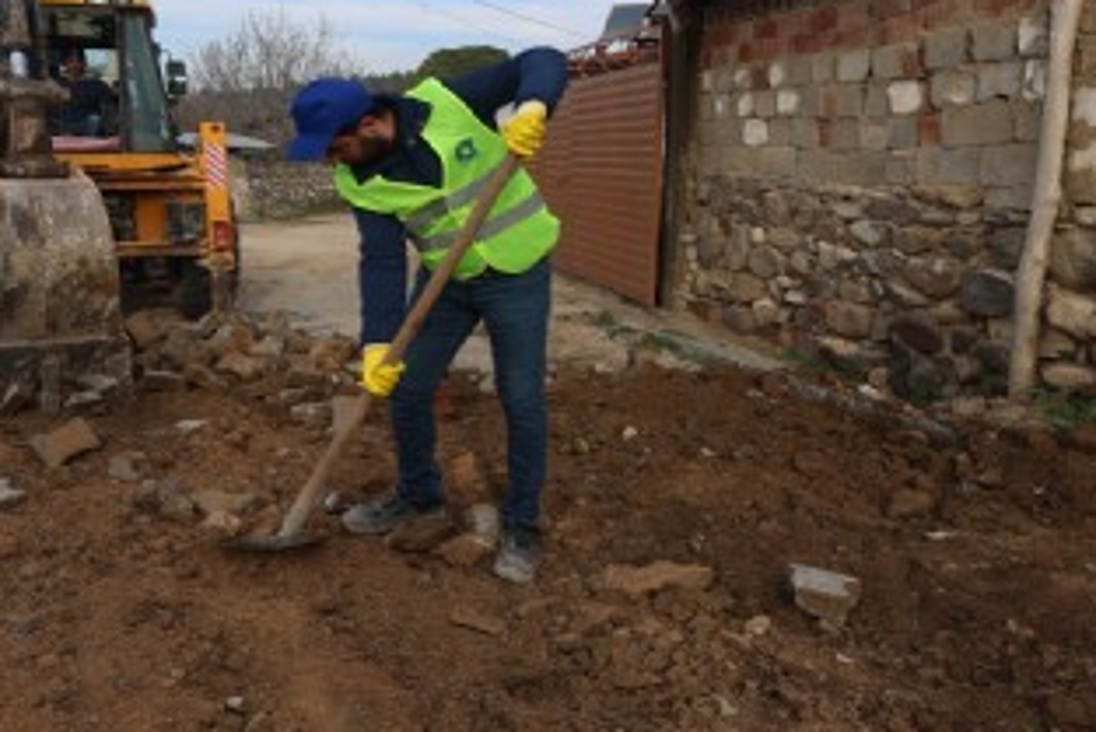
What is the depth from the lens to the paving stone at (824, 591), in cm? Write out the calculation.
Opposite edges: (787, 581), (859, 599)
True span parallel to the image plane: about 22.5 cm
Span in pixels = sqrt((859 - 787)^2 + (599 - 581)^2) = 74 px
Focal length: about 980 px
Depth = focal length * true span / span in pixels = 980 * 22.5 / 74 = 298.0 cm
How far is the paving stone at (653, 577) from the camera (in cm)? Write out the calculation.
Opposite edges: (594, 584), (712, 573)
True span parallel to the image plane: about 37.8 cm
Span in pixels = sqrt((712 - 594)^2 + (584 - 573)^2) = 119 px
Depth = focal length * true span / span in pixels = 980 * 37.8 / 119 = 311.3 cm
